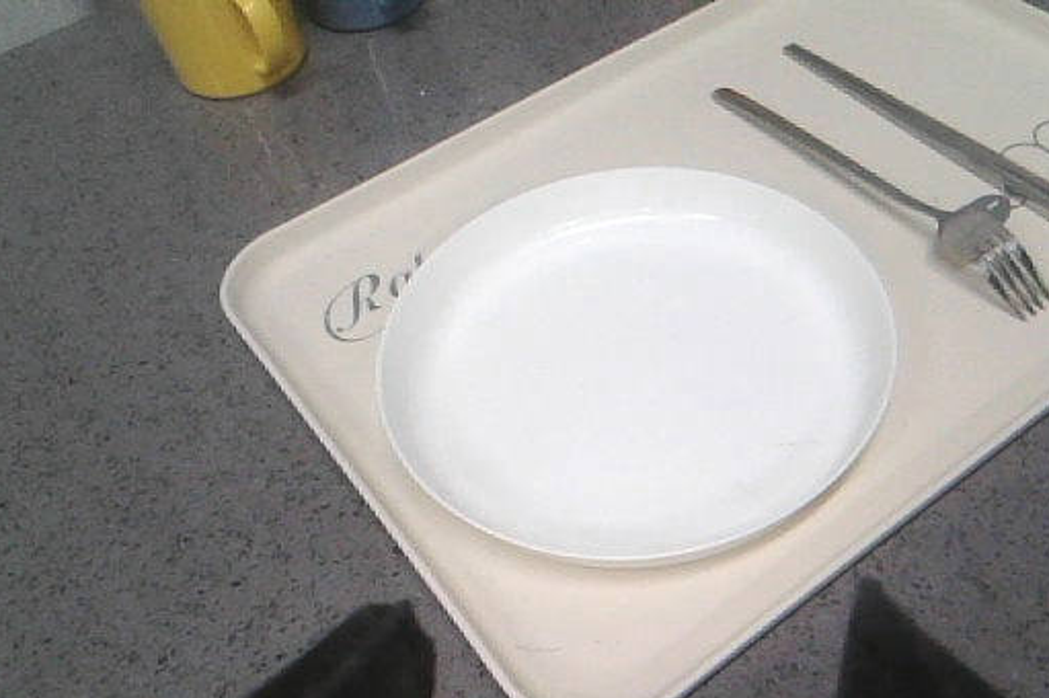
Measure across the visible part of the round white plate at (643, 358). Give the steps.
Actual size ≈ 18.4 cm
Edges: (378, 366), (894, 366)
Size in the image = 894 - 378 = 516 px
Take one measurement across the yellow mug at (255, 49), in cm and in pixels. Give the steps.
Actual size ≈ 6.6 cm
Edges: (165, 49), (304, 49)
Size in the image = 304 - 165 = 139 px
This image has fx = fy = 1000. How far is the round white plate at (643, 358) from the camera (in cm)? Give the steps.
Depth = focal length × actual size / size in the image = 1000 × 18.4 / 516 = 35.7 cm
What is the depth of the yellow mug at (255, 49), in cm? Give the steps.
Depth = focal length × actual size / size in the image = 1000 × 6.6 / 139 = 47.5 cm
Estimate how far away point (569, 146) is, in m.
0.46
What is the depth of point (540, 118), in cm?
47.3
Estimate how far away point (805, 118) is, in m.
0.46
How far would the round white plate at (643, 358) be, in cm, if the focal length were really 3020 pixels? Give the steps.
Depth = focal length × actual size / size in the image = 3020 × 18.4 / 516 = 107.7 cm
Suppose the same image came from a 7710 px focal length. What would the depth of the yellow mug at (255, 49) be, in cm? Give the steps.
Depth = focal length × actual size / size in the image = 7710 × 6.6 / 139 = 366.1 cm
